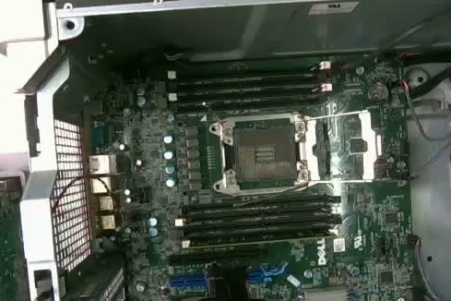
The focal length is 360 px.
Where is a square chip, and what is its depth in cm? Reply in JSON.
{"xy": [265, 151], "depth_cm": 35.0}
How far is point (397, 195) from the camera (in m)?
0.355
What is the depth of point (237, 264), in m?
0.355
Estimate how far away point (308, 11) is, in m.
0.245
